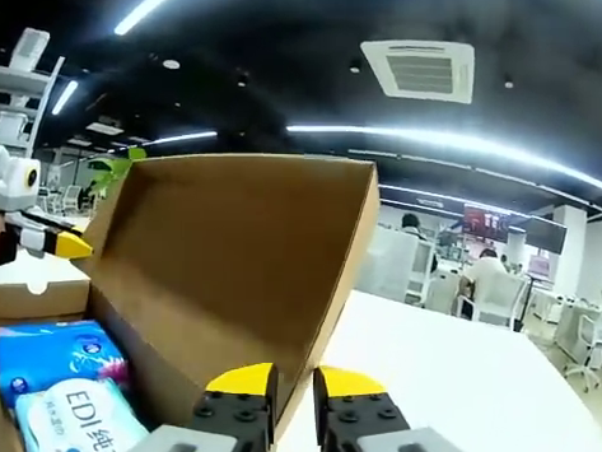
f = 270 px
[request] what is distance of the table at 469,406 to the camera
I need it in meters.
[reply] Around 0.260 meters.
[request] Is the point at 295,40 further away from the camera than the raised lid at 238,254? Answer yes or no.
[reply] Yes.
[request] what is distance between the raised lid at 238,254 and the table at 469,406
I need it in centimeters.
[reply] Around 37.8 centimeters.
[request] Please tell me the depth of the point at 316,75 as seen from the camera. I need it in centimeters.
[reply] Around 270.1 centimeters.
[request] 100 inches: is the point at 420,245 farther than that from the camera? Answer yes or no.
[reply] No.
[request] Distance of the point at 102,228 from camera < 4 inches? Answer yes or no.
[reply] No.
